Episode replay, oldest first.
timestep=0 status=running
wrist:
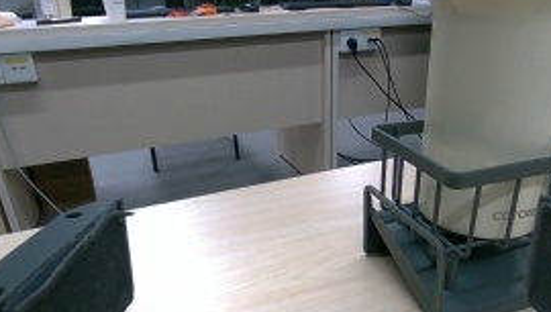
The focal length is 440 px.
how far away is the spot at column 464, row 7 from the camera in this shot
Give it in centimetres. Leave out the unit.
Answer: 22.5
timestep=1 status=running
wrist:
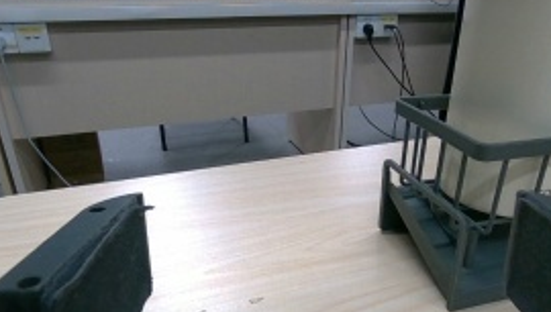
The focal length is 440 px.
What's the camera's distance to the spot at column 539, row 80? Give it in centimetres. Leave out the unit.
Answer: 22.4
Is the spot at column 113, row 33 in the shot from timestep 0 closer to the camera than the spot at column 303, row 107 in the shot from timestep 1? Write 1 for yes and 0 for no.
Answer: 1
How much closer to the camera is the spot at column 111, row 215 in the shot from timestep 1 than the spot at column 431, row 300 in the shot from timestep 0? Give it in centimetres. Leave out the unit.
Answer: 17.4
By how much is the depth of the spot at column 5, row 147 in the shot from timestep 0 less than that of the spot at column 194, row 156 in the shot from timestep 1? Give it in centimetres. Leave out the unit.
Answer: 75.7
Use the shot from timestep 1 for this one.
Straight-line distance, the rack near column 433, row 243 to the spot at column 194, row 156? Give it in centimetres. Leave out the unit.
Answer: 198.5
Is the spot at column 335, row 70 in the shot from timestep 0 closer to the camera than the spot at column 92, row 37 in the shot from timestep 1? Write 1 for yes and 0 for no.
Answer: 0
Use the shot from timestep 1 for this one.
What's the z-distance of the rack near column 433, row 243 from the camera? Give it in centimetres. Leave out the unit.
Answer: 27.3
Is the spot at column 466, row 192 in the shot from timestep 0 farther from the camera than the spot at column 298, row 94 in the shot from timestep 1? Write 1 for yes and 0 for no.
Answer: 0
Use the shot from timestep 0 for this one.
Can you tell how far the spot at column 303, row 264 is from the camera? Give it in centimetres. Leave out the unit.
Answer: 33.4
